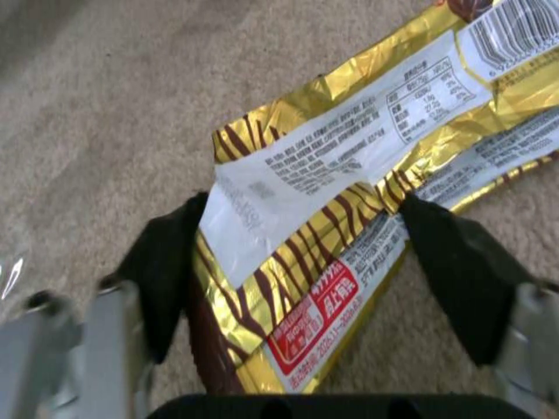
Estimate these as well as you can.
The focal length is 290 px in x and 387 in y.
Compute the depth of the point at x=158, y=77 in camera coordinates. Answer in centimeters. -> 17.6 cm
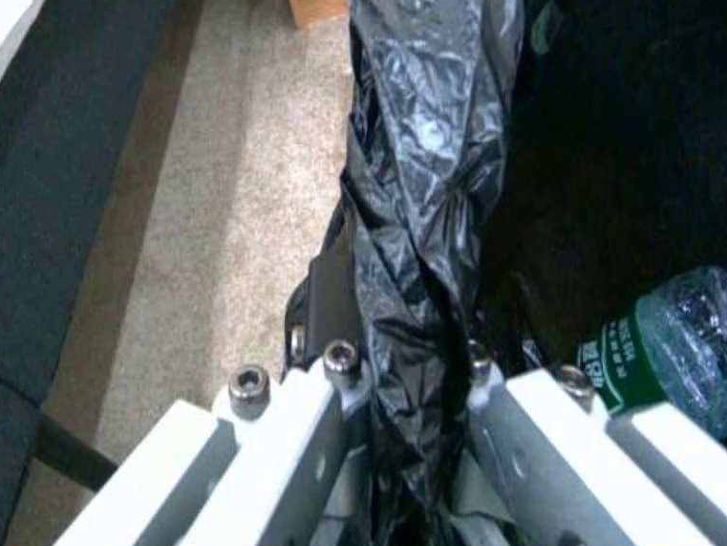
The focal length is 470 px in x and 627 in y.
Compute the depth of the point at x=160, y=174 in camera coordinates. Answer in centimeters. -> 72.7 cm
